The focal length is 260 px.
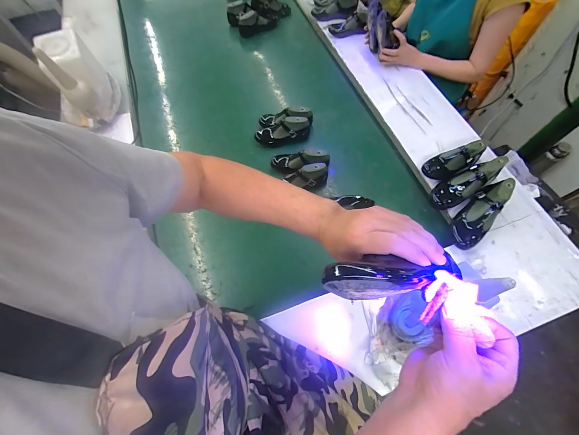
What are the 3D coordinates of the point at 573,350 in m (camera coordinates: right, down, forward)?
(1.373, 0.641, 1.265)

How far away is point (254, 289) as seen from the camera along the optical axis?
2.400 ft

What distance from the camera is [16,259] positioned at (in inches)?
6.30

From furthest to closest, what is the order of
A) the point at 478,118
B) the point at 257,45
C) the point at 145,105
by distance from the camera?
the point at 478,118
the point at 257,45
the point at 145,105

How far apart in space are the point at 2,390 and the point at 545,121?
1.941 m

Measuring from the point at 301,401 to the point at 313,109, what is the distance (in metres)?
0.935

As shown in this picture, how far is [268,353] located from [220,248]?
38.7 cm

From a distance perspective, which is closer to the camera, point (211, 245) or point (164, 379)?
point (164, 379)

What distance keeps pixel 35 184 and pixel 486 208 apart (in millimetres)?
866

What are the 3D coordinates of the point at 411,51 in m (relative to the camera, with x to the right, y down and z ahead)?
(0.469, -0.635, 1.003)

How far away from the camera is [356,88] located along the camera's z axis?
1.023 meters

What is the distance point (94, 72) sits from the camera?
36.26 inches

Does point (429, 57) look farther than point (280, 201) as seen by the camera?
Yes

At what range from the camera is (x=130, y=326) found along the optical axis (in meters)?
0.197

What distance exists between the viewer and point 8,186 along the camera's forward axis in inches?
6.62

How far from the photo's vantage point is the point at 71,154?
20.1cm

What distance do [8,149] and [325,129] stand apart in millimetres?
948

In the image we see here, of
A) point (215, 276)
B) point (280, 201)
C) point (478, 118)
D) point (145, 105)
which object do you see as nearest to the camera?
point (280, 201)

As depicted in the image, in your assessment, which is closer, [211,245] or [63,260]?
[63,260]

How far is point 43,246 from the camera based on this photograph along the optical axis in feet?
0.571

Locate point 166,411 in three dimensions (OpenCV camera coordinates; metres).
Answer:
(-0.096, 0.151, 0.204)

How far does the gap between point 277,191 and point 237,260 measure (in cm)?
45.2

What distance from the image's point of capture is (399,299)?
0.639m
